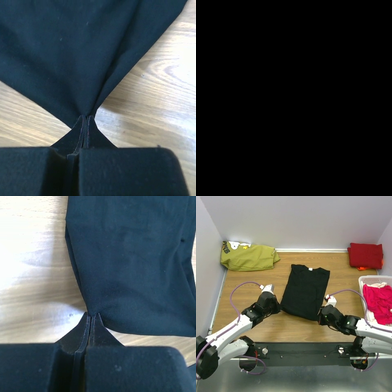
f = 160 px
### am i right that the fabric at (x=63, y=53) is further from camera than pixel (x=149, y=39)
Yes or no?
Yes

### Guess how far pixel (x=25, y=124) is from the lens.
253 mm

### please estimate depth for pixel (x=76, y=148)
76 mm

